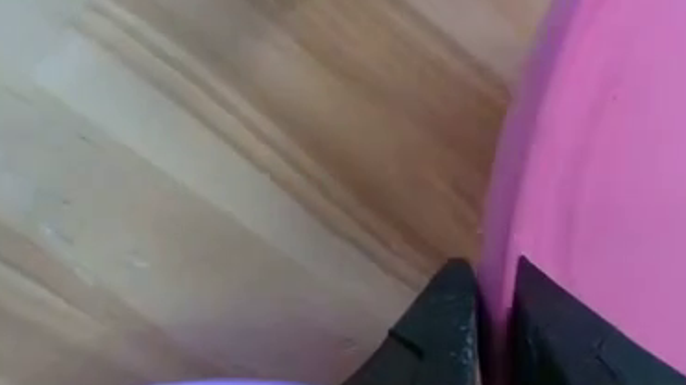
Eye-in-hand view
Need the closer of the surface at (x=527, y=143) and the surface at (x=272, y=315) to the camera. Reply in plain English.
the surface at (x=527, y=143)
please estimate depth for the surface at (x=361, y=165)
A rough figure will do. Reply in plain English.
Around 171 mm.
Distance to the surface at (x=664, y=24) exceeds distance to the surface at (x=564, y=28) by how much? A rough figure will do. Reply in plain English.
Approximately 22 mm.
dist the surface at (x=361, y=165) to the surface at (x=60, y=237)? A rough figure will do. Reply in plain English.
Around 83 mm.
